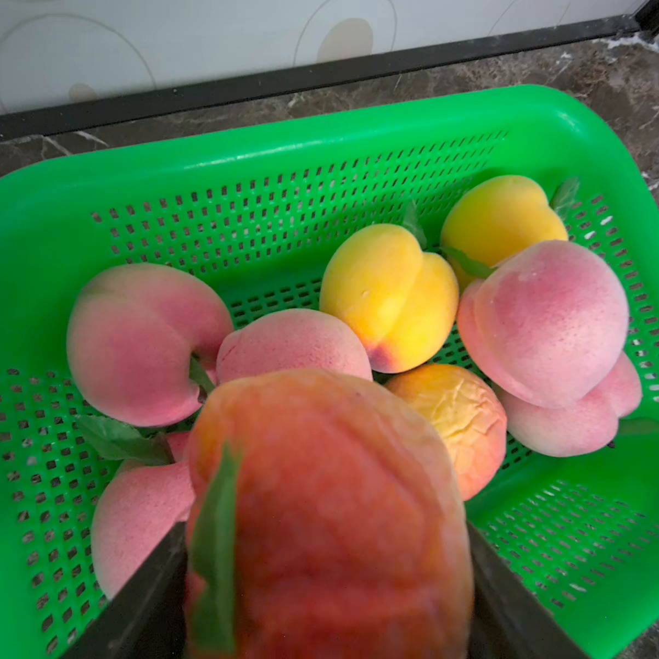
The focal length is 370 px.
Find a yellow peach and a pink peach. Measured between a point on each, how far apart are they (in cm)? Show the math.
Yellow peach: pixel (388, 286), depth ≈ 19.6 cm
Pink peach: pixel (297, 337), depth ≈ 16.4 cm
Offset across the image ≈ 5.2 cm
Depth offset = 19.6 - 16.4 = 3.2 cm
Straight-line distance = √(offset across the image² + depth offset²) = √(5.2² + 3.2²) = 6.1 cm
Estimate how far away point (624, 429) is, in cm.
24.1
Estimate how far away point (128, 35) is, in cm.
25.4
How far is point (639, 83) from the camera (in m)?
0.409
